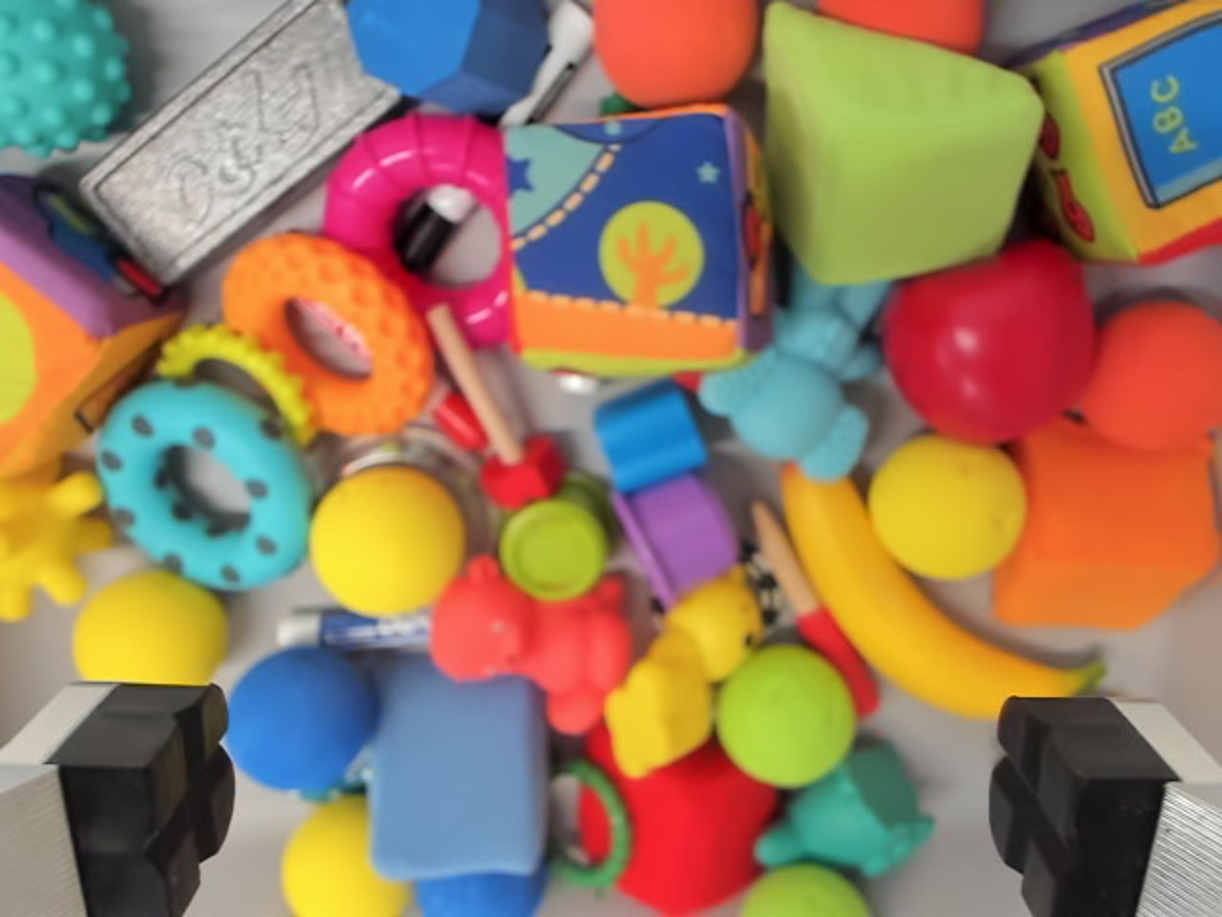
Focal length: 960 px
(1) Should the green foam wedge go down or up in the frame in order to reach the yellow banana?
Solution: down
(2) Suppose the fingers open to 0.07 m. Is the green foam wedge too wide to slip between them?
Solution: Yes.
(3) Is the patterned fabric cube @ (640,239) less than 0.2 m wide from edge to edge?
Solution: Yes.
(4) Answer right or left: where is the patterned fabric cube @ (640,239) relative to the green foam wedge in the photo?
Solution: left
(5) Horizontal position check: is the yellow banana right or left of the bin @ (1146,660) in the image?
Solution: left
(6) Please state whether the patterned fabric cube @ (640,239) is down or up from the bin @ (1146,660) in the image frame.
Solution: up
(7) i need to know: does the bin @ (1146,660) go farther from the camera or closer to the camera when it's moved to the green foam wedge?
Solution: closer
